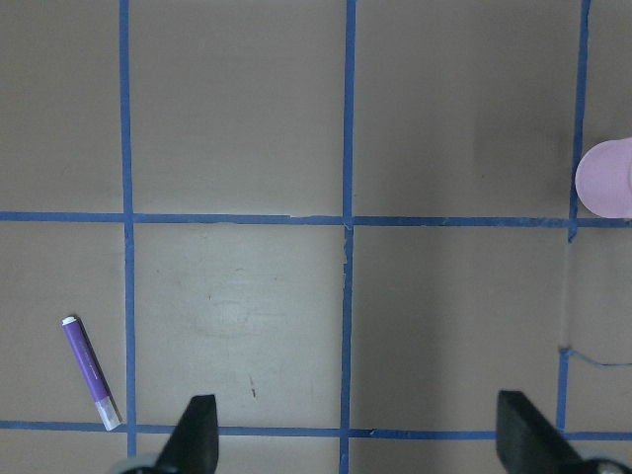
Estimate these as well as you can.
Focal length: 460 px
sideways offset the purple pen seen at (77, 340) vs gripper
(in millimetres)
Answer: left: 282
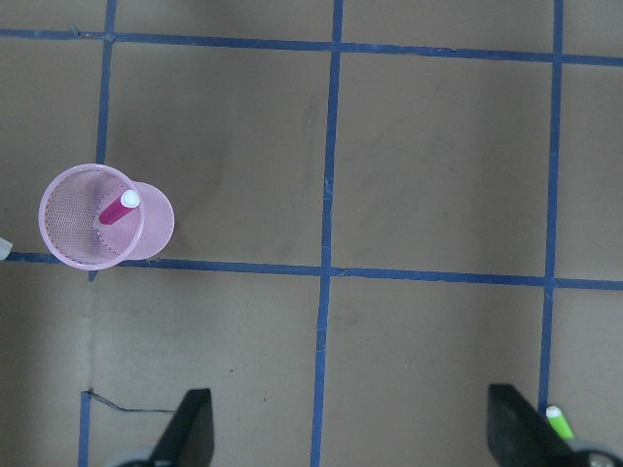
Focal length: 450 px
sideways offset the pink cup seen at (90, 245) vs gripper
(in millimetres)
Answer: left: 232
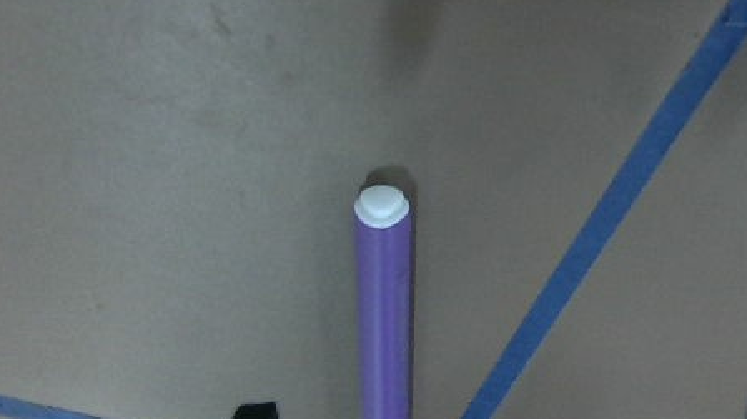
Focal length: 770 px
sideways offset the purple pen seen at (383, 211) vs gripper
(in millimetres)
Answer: left: 31
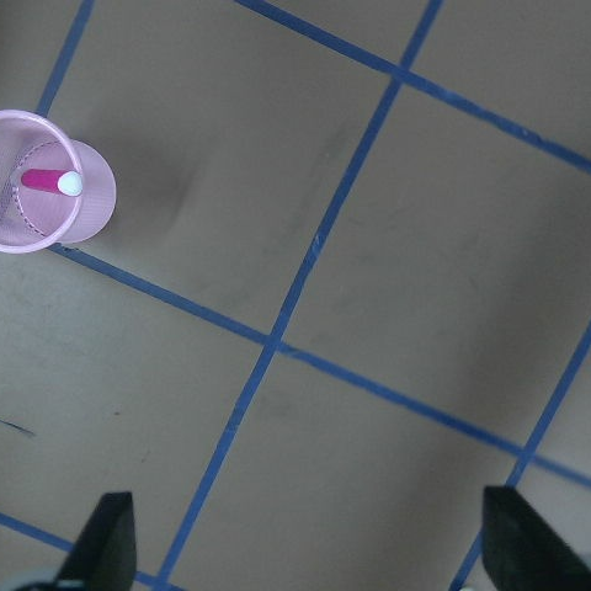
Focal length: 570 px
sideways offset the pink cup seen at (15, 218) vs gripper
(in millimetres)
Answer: left: 205
